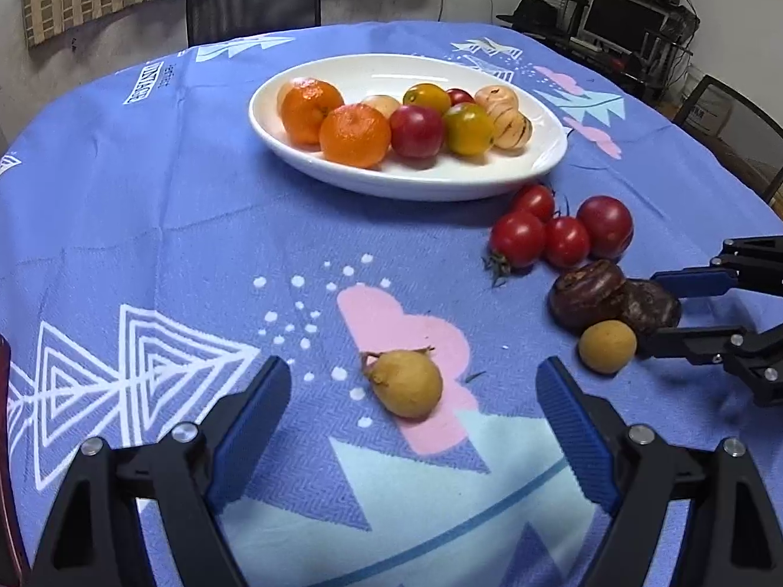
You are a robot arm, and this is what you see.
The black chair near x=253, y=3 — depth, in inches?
31.2 in
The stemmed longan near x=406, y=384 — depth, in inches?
4.9 in
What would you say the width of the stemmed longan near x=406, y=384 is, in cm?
2.7 cm
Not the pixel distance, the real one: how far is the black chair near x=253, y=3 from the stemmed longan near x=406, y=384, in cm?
114.8 cm
